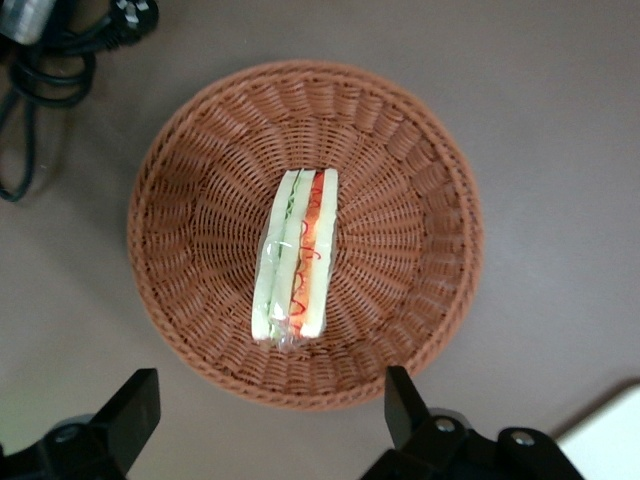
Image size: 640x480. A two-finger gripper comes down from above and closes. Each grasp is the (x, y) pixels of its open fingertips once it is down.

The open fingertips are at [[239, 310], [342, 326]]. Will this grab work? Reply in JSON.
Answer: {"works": true}

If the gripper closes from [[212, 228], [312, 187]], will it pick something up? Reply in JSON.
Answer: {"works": false, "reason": "slips"}

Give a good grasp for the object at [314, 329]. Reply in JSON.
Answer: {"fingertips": [[238, 287], [345, 294]]}

